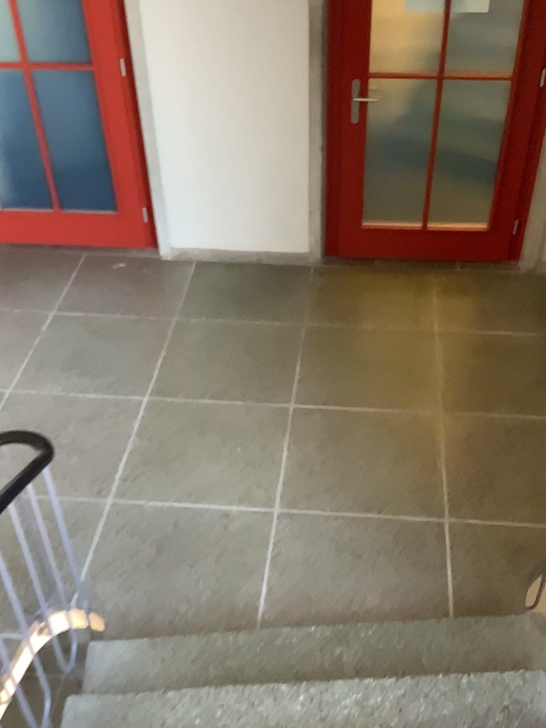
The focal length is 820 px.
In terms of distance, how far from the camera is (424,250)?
4903 millimetres

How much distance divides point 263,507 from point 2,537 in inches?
41.7

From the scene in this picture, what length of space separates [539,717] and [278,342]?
245cm

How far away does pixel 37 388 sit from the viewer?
4154 millimetres

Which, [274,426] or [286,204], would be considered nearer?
[274,426]

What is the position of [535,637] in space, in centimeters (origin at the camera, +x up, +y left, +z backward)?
(-95, -91, -279)

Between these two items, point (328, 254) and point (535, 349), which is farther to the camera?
point (328, 254)

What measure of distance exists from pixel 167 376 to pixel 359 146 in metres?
1.66

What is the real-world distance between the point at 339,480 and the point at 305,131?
6.59 feet

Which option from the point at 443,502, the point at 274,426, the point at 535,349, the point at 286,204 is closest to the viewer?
the point at 443,502

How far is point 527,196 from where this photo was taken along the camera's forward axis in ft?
15.2

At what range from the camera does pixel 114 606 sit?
10.3ft

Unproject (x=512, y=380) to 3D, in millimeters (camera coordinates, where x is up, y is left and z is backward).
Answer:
(-83, -1205, -4097)

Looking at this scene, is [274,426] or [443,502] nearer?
[443,502]

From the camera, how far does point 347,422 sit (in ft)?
12.8

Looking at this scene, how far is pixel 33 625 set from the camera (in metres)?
2.87

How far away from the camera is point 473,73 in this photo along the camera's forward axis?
430 cm

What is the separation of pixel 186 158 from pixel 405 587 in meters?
2.74

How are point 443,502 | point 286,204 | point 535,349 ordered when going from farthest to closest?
point 286,204, point 535,349, point 443,502

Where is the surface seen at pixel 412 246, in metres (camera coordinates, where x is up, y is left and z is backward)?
(0.70, -0.83, -4.90)

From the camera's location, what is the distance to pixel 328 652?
9.01ft

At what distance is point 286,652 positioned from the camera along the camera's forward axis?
2775mm

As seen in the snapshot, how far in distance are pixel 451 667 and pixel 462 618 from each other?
16.2 inches
